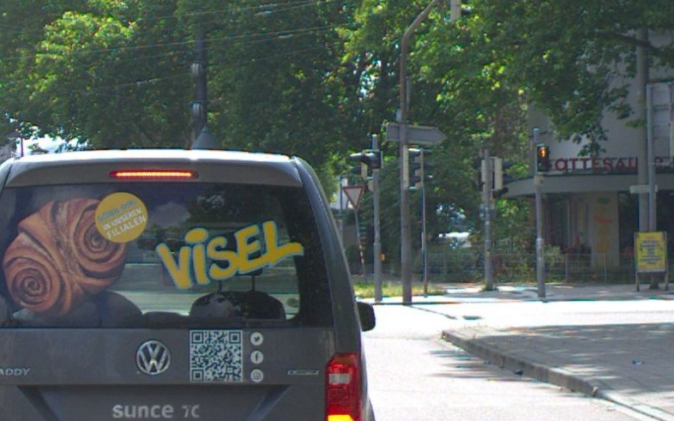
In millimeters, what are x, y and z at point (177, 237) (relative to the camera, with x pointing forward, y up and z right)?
(11106, -104, -601)

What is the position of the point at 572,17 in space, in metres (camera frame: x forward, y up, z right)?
(77.12, 5.00, 6.14)

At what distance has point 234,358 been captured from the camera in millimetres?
10968

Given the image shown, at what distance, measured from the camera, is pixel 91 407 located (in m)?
11.0

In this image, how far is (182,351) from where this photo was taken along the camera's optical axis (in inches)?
432

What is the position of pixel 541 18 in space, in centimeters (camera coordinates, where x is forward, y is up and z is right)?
(7770, 503, 538)

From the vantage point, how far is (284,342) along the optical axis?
11003 millimetres

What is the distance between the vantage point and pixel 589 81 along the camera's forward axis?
77181 millimetres

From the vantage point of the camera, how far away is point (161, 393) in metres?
11.0

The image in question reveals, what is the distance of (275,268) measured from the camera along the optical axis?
1105 cm

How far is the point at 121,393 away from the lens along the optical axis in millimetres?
10996

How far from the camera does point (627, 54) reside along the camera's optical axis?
3027 inches
